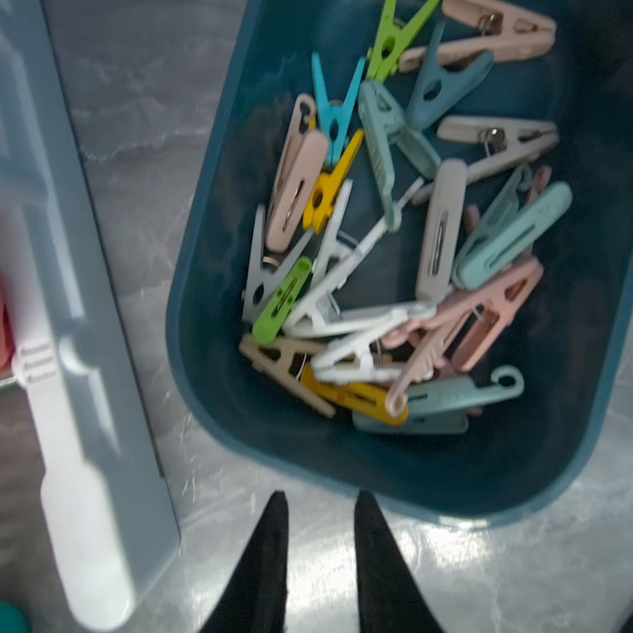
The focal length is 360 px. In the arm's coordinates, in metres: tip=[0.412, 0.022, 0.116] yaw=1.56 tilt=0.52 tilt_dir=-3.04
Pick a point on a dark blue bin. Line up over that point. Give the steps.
Dark blue bin: at (632, 274)
Going straight down, the gripper lands at: (332, 442)
Error right in the image ≈ 0.108 m
Error up in the image ≈ 0.064 m
Image right, in the arm's axes = (cos(yaw), sin(yaw)) = (cos(1.56), sin(1.56)) = (0.011, 1.000)
Image up, in the arm's axes = (-sin(yaw), cos(yaw)) = (-1.000, 0.011)
Move = error right · image right + error up · image up = 0.108 · (0.011, 1.000) + 0.064 · (-1.000, 0.011) = (-0.063, 0.109) m
Target = tip + move = (0.412, 0.022) + (-0.063, 0.109) = (0.349, 0.131) m
Length of the move = √((-0.063)² + 0.109²) = 0.126 m
Lined up to begin with (within 0.02 m)? 0.126 ≥ 0.02, so no
